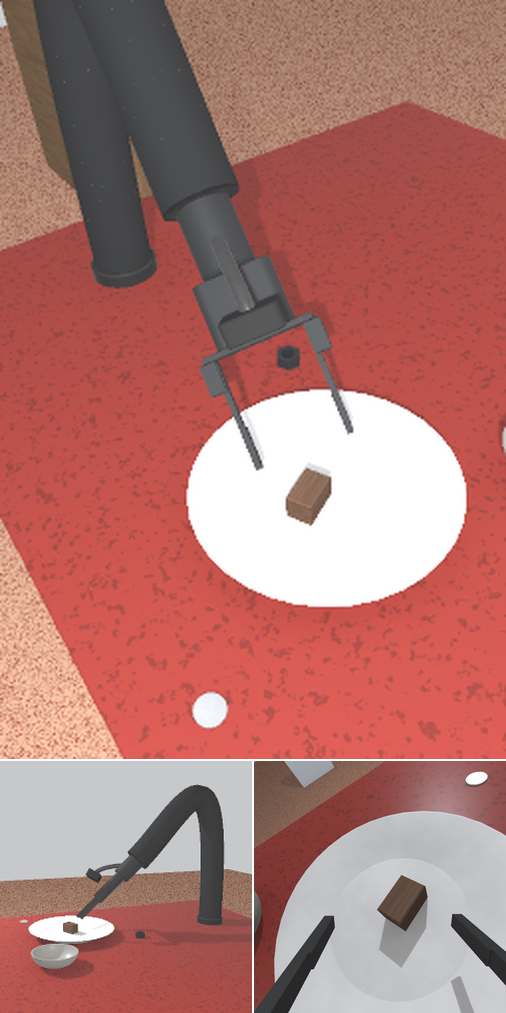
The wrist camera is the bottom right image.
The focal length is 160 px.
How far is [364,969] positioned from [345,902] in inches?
3.04

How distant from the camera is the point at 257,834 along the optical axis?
5.940 ft

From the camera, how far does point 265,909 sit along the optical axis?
0.797 ft

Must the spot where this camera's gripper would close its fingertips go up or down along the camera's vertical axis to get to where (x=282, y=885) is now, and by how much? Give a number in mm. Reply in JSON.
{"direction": "up", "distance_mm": 26}

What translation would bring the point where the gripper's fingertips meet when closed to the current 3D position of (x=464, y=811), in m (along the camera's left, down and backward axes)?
(-0.096, -0.118, -0.086)

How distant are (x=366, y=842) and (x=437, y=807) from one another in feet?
0.35

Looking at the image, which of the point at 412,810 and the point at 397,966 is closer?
the point at 397,966

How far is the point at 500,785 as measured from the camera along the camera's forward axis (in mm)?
204

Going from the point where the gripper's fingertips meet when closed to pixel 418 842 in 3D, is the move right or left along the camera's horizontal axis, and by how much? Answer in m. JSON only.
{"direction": "right", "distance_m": 0.035}

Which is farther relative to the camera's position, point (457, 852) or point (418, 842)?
point (418, 842)

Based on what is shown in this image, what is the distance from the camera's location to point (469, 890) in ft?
0.51

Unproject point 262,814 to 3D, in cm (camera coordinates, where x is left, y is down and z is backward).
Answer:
(143.5, -88.6, -200.7)

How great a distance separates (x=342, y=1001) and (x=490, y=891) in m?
0.16

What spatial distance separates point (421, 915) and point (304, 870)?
0.19m

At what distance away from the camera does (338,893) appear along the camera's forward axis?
205 millimetres

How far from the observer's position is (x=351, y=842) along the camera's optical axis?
218 millimetres

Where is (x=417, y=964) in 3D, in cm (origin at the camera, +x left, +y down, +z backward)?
(-3.3, 6.7, -14.3)

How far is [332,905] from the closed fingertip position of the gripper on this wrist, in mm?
106

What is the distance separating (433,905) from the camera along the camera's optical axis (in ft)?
0.53

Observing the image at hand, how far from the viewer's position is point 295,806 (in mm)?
1814

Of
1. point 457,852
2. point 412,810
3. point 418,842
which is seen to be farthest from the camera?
point 412,810

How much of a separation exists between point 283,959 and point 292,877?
0.427 ft

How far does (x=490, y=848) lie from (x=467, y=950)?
0.09m

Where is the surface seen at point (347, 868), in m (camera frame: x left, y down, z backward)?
(0.042, -0.024, -0.214)

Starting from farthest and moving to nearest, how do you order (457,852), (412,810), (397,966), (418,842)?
(412,810), (418,842), (457,852), (397,966)

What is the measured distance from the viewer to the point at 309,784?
194.1cm
